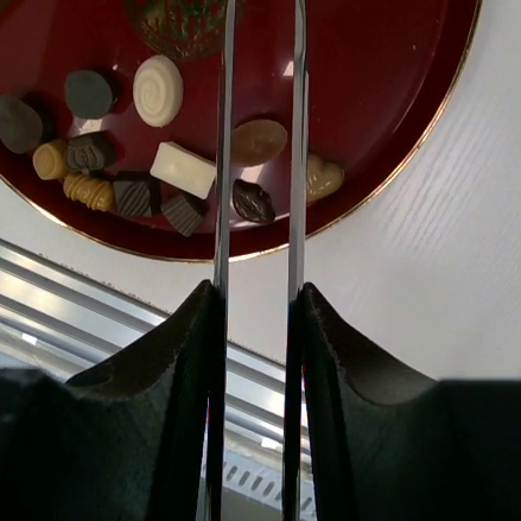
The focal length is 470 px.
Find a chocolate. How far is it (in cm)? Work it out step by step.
Location: (253, 203)
Edges: (233, 197), (273, 208)
Span in pixels = √((273 − 233)² + (208 − 197)²) = 41 px
True span ≈ 2.5 cm
Depth = focal length × true span / span in pixels = 470 × 2.5 / 41 = 28.7 cm
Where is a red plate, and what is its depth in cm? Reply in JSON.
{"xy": [392, 16], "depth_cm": 24.3}
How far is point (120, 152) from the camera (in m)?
0.286
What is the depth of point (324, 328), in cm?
10.2
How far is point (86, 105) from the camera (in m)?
0.262
